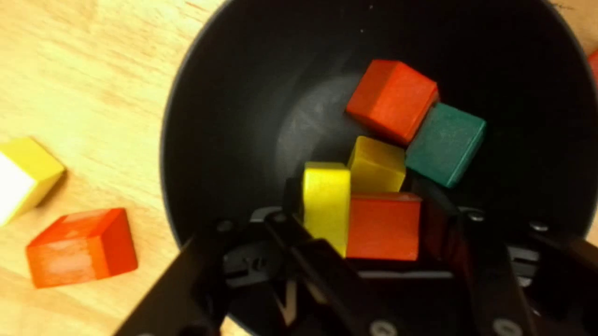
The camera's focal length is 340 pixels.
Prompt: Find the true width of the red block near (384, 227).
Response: 31mm wide.

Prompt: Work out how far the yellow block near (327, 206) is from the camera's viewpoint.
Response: Estimated at 140mm.

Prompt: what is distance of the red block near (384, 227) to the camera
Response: The red block near (384, 227) sits about 148mm away.

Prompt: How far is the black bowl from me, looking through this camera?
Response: Roughly 164mm.

